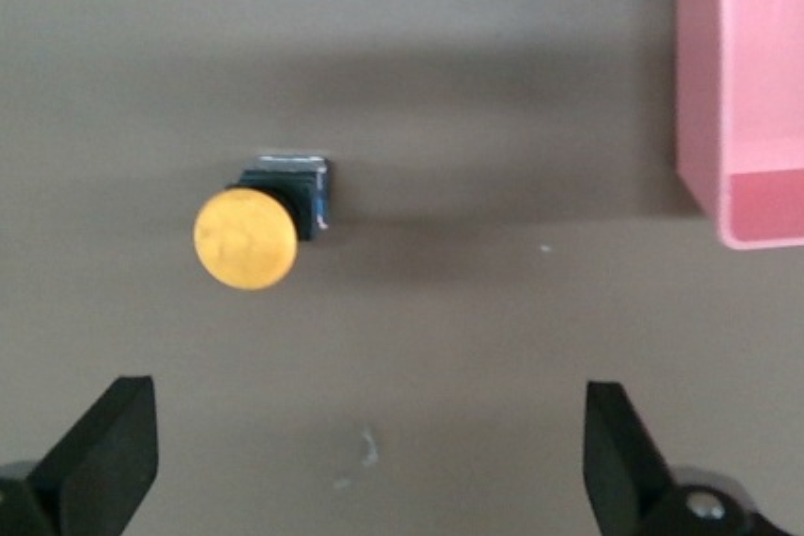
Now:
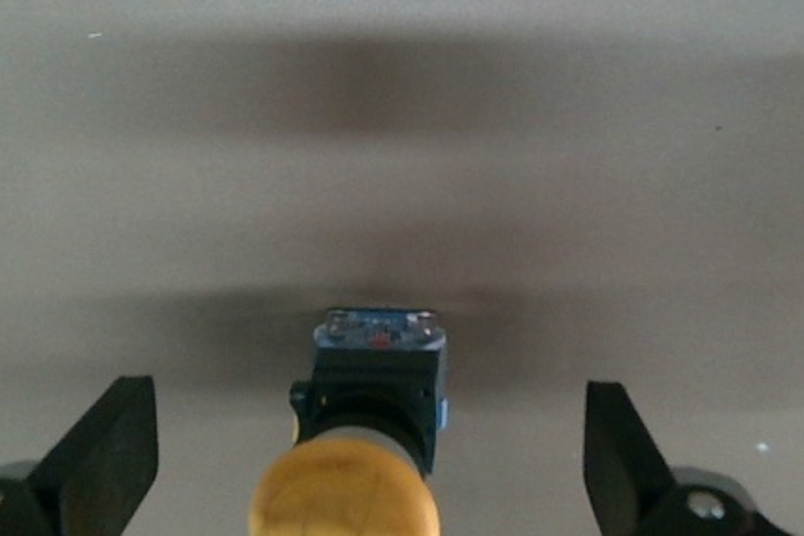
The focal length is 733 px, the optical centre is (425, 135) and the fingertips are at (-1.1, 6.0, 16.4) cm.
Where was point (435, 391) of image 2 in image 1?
[313, 191]
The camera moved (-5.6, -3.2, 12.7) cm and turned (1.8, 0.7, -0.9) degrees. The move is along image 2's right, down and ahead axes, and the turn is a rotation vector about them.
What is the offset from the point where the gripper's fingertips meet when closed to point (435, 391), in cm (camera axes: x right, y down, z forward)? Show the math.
In image 1: (313, 191)
Lens distortion: small
Without the rotation = (313, 191) rotated by (-1.8, -0.7, 0.9) degrees = (302, 213)
Shift in y = 213 - 391 = -178 px
Pixels from centre = 213 - 135 = 78 px
Depth = (focal length × move down - pixels from centre × move ahead) / shift = (733 × (-3.2) - 78 × 12.7) / (-178) = (-2345.6 - 990.6) / (-178) = -3336.2 / (-178) = 18.7 cm
Right of the camera = (x - centre x) × depth / focal length = (435 - 425) × 18.7 / 733 = 0.3 cm
Down from the camera = (y - centre y) × depth / focal length = (391 - 135) × 18.7 / 733 = 6.5 cm
Offset = (right, down, depth) - fingertips = (0.3, 6.5, 18.7) - (-1.1, 6.0, 16.4) = (1.4, 0.5, 2.3) cm
If I closed now, would that point be between the fingertips? no
